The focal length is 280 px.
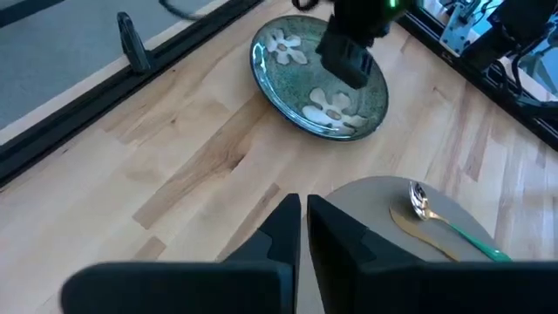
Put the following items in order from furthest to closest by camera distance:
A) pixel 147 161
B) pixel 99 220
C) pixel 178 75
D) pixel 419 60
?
pixel 419 60, pixel 178 75, pixel 147 161, pixel 99 220

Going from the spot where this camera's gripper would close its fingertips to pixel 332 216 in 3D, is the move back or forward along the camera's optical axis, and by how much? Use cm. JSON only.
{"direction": "back", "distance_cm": 2.5}

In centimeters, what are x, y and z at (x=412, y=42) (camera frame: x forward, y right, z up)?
(54.0, 25.3, 22.7)

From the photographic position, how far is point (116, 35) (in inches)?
49.09

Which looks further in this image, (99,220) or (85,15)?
(85,15)

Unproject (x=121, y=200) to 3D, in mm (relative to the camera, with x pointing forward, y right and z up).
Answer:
(266, -151, -38)

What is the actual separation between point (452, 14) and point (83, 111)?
2.326 feet

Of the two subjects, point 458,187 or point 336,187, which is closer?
point 336,187

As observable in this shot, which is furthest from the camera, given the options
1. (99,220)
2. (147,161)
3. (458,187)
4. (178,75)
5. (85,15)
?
(85,15)

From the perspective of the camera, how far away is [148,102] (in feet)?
1.03

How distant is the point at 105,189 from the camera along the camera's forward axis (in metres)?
0.27

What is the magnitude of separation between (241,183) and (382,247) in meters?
0.26

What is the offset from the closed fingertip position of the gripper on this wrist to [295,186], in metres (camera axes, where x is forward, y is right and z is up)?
(0.224, 0.006, -0.012)

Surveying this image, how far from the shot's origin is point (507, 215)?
0.44 m

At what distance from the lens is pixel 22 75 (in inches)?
41.10

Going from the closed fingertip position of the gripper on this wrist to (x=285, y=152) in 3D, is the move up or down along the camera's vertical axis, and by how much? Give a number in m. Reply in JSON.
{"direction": "up", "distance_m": 0.029}

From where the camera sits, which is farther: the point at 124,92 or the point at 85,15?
the point at 85,15

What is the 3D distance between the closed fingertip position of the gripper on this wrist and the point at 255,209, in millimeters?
203

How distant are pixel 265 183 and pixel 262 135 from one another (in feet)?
0.20

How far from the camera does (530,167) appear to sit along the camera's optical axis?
50.9 centimetres

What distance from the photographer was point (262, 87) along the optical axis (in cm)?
34.3

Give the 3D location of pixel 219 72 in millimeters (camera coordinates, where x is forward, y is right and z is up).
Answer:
(362, -79, 112)

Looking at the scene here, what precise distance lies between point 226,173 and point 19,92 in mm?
1163

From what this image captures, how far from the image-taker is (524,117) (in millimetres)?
549

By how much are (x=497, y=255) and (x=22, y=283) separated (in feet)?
1.77

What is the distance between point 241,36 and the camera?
0.40 m

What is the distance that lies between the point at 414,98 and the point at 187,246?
1.373 feet
